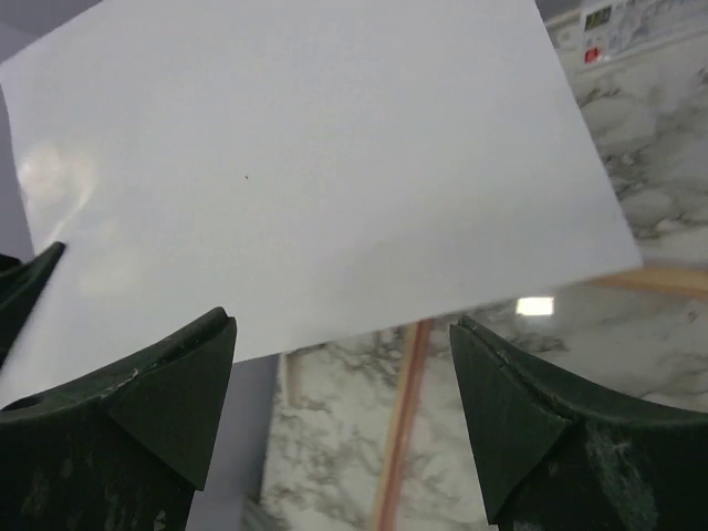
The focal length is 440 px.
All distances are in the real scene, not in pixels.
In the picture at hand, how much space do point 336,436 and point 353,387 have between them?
84 millimetres

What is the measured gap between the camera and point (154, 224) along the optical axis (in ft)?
0.959

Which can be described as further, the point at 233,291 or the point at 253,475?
the point at 253,475

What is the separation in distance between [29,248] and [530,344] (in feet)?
2.334

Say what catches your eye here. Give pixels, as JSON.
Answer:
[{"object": "white sheet", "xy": [310, 166]}]

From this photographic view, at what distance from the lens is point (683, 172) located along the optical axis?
362 mm

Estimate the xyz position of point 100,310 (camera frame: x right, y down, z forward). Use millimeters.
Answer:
(-168, 27, 280)

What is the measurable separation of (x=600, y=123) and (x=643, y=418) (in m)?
0.446

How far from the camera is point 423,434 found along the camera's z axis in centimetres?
53.6

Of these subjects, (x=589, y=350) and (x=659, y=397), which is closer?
(x=659, y=397)

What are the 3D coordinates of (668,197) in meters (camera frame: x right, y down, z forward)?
(0.267, -0.061, 0.368)

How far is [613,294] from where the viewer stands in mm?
390

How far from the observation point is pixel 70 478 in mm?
69

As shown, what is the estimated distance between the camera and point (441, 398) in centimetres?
52.1

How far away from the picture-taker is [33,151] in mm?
346

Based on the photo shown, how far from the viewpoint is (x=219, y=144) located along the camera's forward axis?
0.922 ft

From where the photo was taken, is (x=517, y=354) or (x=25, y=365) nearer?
(x=517, y=354)
